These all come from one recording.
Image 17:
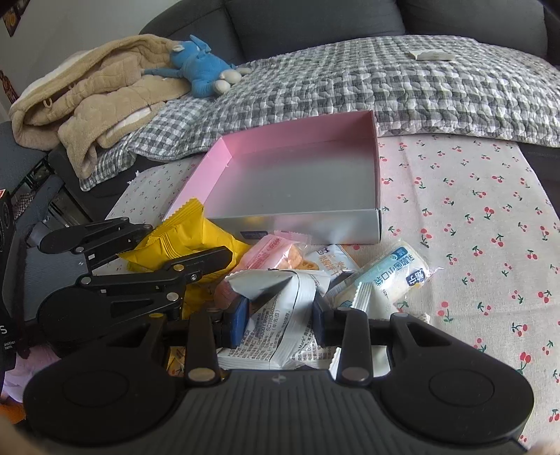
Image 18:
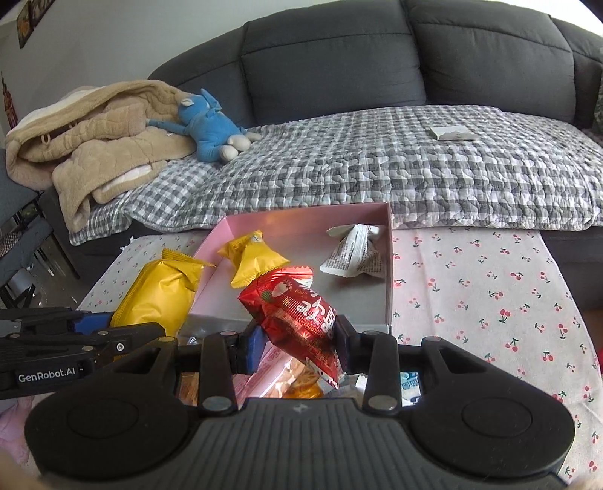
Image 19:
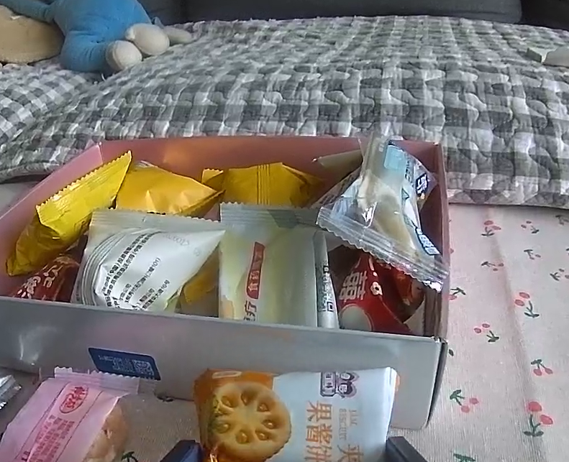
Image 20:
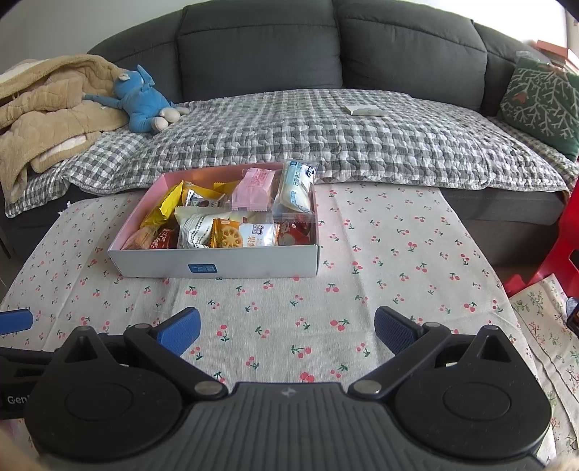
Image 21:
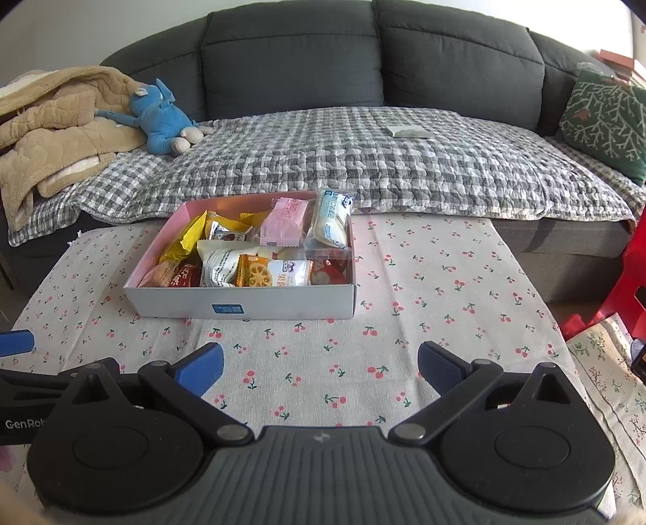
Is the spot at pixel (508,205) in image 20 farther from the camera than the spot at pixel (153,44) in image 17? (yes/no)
No.

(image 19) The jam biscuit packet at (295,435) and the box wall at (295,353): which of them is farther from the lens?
box wall

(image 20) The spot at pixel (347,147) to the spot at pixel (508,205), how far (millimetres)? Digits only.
378

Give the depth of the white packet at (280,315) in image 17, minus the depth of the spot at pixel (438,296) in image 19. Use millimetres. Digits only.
-70

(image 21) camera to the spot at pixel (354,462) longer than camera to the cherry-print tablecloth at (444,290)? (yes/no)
No.

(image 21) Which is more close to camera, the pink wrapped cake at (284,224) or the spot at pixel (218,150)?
pink wrapped cake at (284,224)

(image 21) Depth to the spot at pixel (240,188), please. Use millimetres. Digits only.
449

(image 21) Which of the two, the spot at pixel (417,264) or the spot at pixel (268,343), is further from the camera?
spot at pixel (417,264)

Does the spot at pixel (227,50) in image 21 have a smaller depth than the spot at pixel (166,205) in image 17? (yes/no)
No.

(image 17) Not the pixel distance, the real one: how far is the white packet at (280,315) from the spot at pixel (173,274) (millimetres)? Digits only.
68

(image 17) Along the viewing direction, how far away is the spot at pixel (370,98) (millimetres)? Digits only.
327

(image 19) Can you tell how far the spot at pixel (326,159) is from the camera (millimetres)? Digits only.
309

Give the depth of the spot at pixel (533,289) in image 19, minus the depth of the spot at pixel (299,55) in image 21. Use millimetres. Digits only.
-454

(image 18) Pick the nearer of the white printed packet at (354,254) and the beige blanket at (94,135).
white printed packet

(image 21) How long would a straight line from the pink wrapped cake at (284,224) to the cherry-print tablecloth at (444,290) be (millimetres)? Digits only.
185

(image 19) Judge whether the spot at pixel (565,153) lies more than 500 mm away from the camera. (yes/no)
No.

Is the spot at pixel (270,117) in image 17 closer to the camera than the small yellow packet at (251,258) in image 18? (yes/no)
No.

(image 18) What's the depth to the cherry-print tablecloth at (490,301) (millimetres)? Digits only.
241

